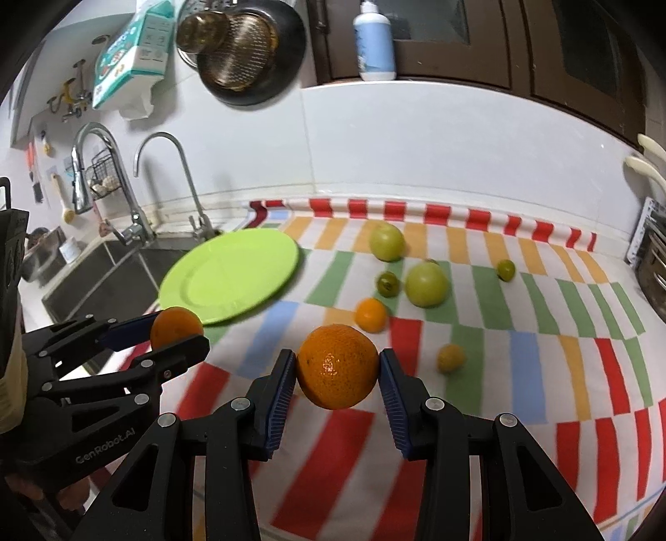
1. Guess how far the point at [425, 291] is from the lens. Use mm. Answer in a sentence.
The point at [425, 291] appears at a camera distance of 259 millimeters.
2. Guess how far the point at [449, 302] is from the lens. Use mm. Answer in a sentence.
The point at [449, 302] appears at a camera distance of 278 millimeters.
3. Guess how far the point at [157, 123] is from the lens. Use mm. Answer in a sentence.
The point at [157, 123] appears at a camera distance of 426 millimeters.
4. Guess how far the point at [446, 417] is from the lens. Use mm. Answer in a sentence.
The point at [446, 417] appears at a camera distance of 65 millimeters.
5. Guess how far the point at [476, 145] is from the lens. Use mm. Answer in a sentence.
The point at [476, 145] appears at a camera distance of 325 millimeters.
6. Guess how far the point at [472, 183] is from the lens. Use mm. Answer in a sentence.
The point at [472, 183] appears at a camera distance of 368 millimeters.
